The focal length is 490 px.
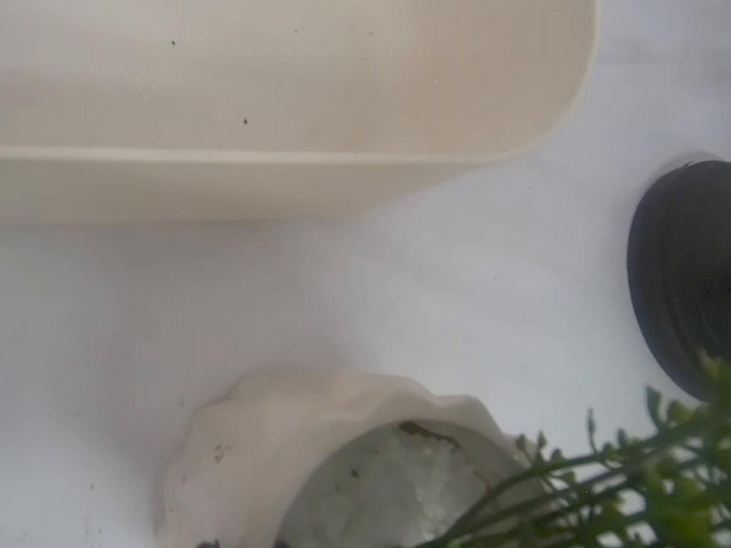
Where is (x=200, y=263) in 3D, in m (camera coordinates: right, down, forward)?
(-0.058, -0.004, 0.162)

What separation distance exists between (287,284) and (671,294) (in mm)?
176

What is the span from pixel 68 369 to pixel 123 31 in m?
0.110

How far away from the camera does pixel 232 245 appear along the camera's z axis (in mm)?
168

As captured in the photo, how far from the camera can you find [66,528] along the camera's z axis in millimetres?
128

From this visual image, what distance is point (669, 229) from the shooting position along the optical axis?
10.25 inches

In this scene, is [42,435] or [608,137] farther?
[608,137]

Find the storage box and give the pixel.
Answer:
(83, 182)

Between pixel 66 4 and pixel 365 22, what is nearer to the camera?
pixel 66 4

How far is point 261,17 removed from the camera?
18.5 centimetres

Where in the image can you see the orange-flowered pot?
(256, 445)

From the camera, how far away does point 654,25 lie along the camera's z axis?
30.2cm

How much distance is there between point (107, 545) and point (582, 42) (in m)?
0.190

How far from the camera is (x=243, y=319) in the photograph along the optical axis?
0.167m

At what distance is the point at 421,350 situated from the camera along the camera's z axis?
20.2cm

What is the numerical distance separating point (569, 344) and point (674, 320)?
49mm

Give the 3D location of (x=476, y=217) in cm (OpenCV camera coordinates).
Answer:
(4.3, -2.2, 22.5)

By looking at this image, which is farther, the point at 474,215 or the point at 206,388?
the point at 474,215

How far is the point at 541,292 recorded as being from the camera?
0.236 m
